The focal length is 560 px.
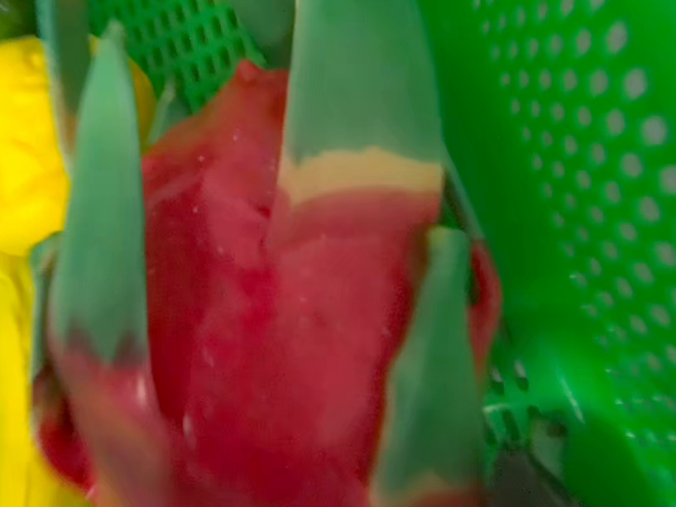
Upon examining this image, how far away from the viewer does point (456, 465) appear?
0.349ft

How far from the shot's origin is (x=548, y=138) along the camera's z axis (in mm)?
144

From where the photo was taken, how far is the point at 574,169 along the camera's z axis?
5.36 inches

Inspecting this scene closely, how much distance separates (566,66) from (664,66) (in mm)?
27

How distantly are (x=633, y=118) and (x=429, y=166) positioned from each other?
38 mm

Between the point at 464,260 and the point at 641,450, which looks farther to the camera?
the point at 641,450

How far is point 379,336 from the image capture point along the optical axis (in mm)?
102

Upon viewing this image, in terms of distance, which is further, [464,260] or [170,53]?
[170,53]

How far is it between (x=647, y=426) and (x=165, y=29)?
182 millimetres

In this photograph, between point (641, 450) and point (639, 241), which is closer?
point (639, 241)

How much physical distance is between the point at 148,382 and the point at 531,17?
0.359ft

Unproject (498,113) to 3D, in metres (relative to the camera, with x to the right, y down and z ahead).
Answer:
(0.043, -0.037, 0.161)

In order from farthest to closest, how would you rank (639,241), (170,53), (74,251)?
(170,53) > (639,241) > (74,251)

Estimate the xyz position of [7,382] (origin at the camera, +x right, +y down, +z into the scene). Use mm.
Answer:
(-113, 41, 181)

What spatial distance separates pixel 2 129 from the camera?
14.4 centimetres

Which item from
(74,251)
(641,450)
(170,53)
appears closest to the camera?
(74,251)

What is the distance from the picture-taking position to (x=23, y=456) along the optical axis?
175 millimetres

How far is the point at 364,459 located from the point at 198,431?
0.03 metres

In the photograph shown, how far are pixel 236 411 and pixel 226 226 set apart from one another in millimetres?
30

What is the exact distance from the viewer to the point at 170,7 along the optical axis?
0.633 feet

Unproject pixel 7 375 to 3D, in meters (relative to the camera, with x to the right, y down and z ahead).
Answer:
(-0.114, 0.039, 0.181)

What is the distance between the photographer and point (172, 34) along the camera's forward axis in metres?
0.19

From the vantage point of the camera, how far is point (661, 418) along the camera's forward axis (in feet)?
0.47
